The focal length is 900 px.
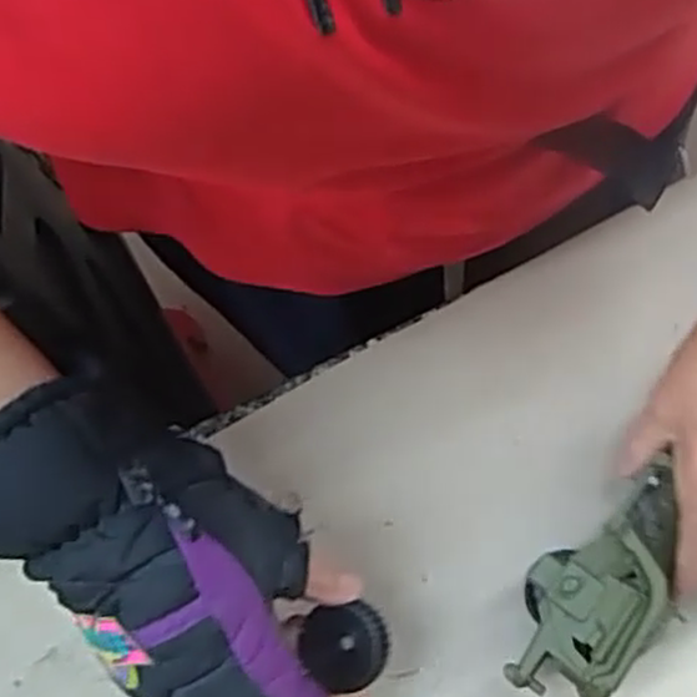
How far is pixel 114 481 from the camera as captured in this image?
0.357 m

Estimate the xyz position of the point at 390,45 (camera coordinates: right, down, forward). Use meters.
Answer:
(0.011, -0.066, 0.203)

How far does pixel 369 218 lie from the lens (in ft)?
1.330

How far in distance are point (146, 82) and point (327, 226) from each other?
21.4 cm

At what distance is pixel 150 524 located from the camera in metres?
0.360

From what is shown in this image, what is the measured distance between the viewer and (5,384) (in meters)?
0.360

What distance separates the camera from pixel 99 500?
1.172ft

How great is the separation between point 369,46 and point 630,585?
1.003 ft

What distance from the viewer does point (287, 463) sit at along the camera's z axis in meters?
0.525

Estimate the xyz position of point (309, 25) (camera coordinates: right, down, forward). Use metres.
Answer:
(-0.006, -0.066, 0.191)

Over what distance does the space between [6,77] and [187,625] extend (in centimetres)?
23.1

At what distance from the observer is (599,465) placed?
1.633 feet

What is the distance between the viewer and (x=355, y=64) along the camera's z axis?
0.203 m

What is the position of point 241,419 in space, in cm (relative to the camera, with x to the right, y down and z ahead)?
(-5.7, 4.2, 53.6)

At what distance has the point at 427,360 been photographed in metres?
0.535
